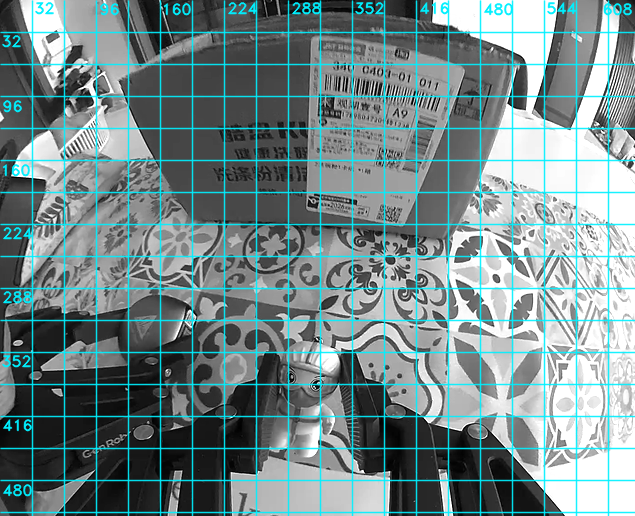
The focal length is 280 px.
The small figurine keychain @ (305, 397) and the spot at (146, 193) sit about 31.3 cm from each other.
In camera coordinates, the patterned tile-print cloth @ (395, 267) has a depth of 20.4 cm.
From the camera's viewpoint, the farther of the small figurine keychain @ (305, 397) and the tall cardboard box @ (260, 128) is the tall cardboard box.
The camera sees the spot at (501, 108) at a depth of 11.1 cm.
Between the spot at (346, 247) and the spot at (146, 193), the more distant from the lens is the spot at (146, 193).
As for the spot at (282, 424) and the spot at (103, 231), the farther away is the spot at (103, 231).
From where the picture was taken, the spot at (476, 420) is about 13.5 cm away.
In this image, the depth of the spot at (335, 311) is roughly 18.6 cm.
